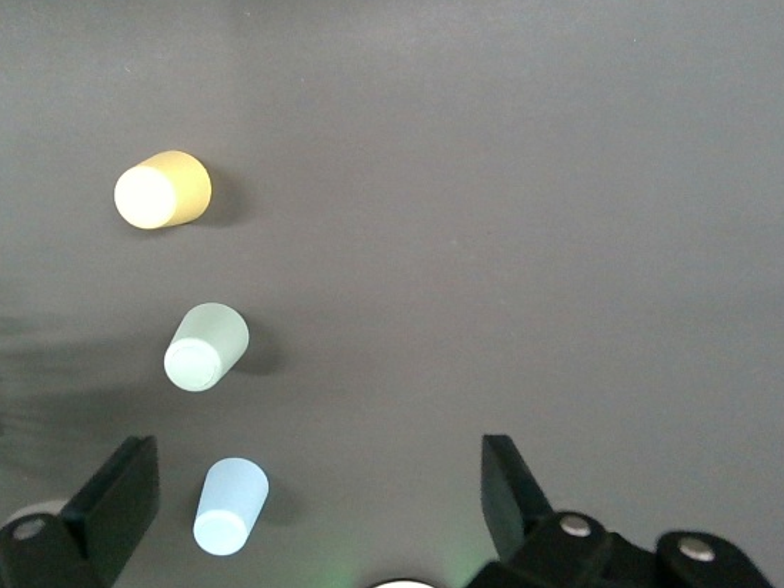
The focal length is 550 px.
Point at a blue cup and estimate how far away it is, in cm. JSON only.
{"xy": [232, 505], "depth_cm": 58.7}
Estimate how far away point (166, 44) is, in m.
0.540
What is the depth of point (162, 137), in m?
0.563
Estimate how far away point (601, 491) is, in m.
0.656
